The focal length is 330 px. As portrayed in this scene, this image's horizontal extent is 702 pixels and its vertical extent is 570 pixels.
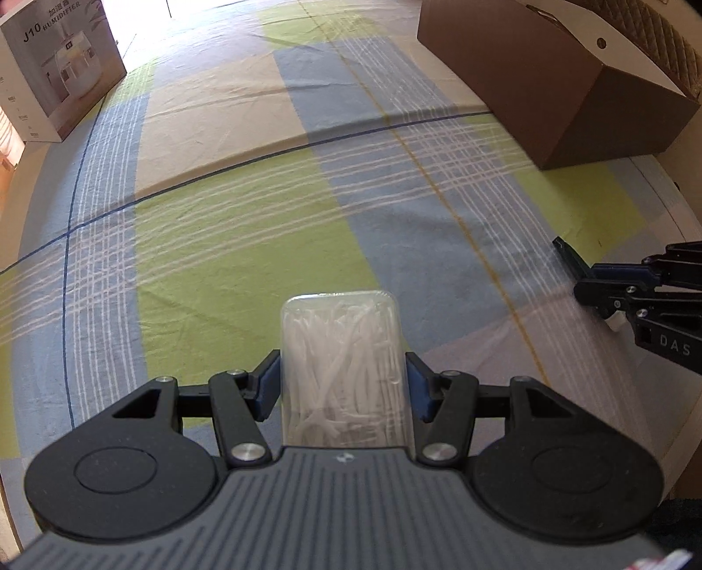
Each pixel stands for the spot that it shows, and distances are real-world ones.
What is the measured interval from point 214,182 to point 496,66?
26.8cm

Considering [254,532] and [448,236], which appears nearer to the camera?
[254,532]

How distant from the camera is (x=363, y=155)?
234 millimetres

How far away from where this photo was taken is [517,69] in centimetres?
21.2

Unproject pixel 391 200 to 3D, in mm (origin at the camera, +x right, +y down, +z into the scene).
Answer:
(32, -54, 217)

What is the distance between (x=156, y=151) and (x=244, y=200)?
0.112 meters

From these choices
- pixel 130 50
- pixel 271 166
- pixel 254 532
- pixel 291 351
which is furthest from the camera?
pixel 130 50

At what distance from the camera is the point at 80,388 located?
6.01 inches

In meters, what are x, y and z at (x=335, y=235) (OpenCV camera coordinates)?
(-0.006, -0.027, 0.204)

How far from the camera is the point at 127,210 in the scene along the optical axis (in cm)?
20.9

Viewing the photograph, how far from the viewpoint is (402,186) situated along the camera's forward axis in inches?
8.77

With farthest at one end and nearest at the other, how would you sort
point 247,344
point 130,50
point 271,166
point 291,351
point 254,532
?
point 130,50 > point 271,166 > point 247,344 > point 291,351 > point 254,532

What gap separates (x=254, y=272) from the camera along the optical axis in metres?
0.191

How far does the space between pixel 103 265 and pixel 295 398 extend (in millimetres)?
181

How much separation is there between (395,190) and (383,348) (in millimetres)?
134

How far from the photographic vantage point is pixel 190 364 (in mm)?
167

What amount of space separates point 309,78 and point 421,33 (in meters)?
0.171

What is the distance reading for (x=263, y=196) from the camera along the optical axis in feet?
0.705

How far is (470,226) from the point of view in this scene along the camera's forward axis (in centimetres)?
21.1

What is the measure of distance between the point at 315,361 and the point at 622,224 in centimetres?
30.3

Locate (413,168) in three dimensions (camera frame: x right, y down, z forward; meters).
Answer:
(0.051, -0.082, 0.230)

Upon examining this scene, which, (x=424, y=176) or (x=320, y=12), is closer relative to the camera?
(x=424, y=176)

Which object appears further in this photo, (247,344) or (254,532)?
(247,344)
